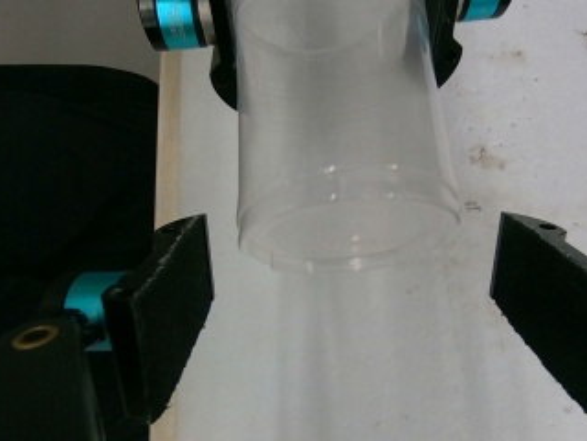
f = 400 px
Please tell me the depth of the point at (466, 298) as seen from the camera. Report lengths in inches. It's roughly 8.1 in from the lens.
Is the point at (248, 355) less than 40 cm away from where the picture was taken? yes
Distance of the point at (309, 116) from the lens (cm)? 9.6 cm from the camera.
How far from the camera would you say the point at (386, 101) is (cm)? 9.6 cm.
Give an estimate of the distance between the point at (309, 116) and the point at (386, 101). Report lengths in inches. Somewhere around 0.8 in.
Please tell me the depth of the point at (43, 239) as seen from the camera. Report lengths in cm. 36.2 cm from the camera.
